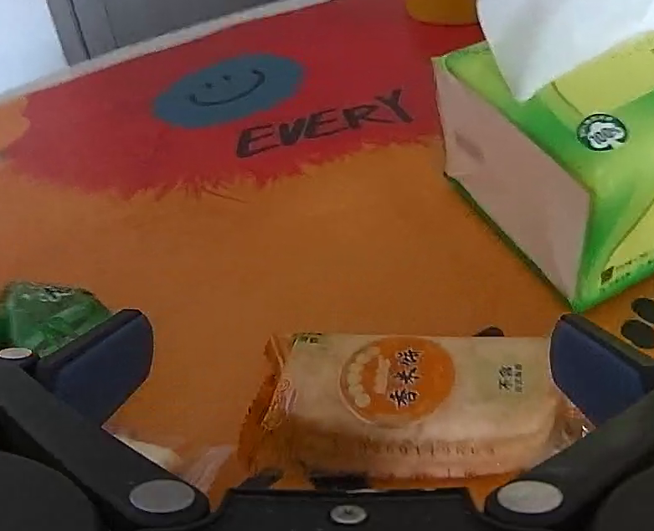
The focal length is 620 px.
Of the spot at pixel column 24, row 10 and the spot at pixel column 481, row 304, which sits deeper in the scene? I'd go with the spot at pixel column 24, row 10.
What depth does the camera see the green packet @ column 37, row 311 at? Round it. Estimated at 20 cm.
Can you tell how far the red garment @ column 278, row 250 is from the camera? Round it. This photo doesn't show any red garment.
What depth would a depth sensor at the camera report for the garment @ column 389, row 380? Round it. I can't find the garment in this picture.
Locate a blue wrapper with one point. The camera can't see the blue wrapper from here.
Check whether the camera can see an orange rice-cracker packet. Write 1 for yes and 0 for no. 1
Which is the more faraway one, the spot at pixel column 219, row 295 or the green tissue box @ column 647, row 152? The spot at pixel column 219, row 295 is further away.
